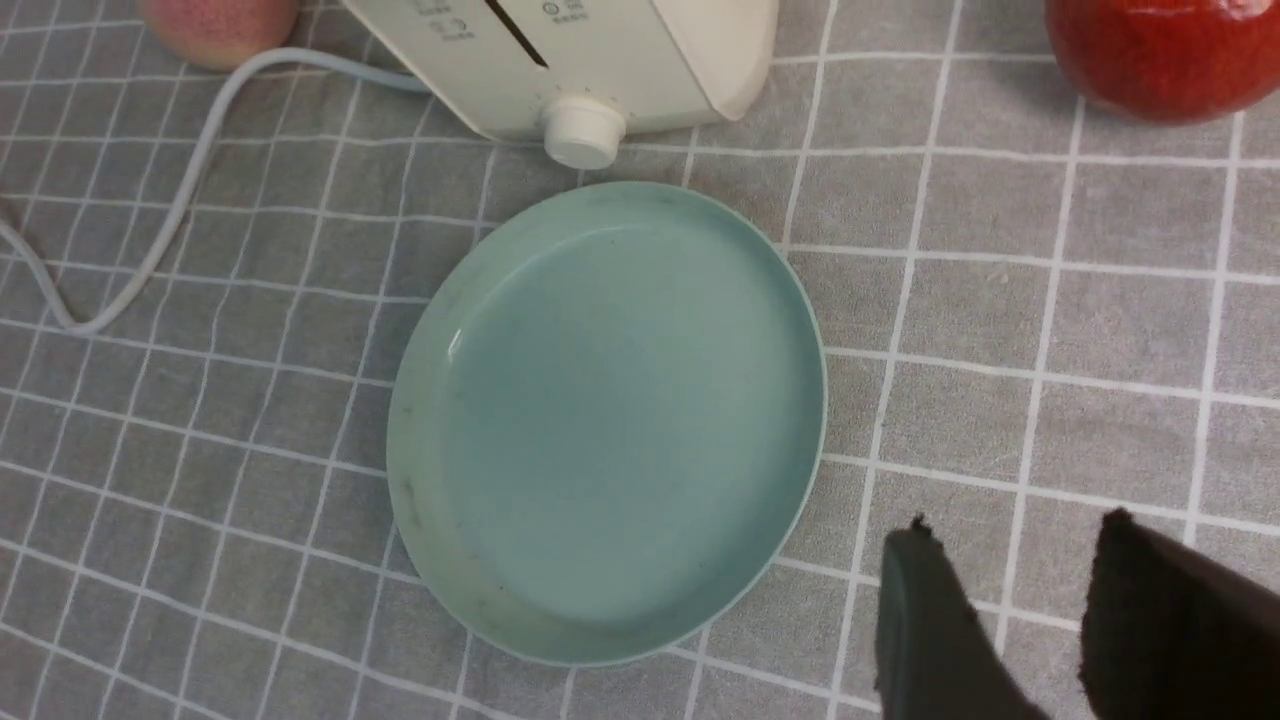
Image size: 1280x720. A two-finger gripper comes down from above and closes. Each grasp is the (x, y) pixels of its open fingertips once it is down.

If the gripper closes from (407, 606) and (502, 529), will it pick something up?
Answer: Yes

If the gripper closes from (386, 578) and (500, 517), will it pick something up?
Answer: Yes

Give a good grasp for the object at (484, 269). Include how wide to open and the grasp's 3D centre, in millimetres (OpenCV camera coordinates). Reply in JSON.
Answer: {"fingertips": [[604, 262], [605, 173]], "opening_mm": 41, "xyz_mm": [-23, -68, 386]}

